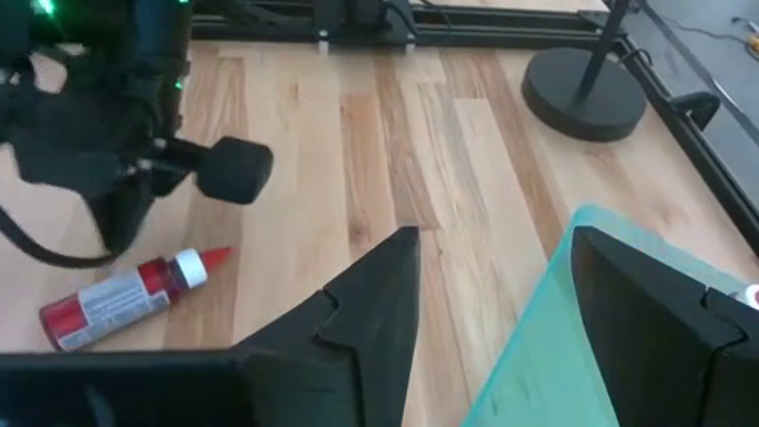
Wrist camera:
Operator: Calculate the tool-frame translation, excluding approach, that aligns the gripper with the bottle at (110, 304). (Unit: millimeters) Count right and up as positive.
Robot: -232, -146
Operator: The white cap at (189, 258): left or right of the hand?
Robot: left
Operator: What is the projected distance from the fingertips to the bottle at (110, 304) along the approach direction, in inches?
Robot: 6.7
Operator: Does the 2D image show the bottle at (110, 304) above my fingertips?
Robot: no
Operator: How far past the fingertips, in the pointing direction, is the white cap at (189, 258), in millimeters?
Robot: 214
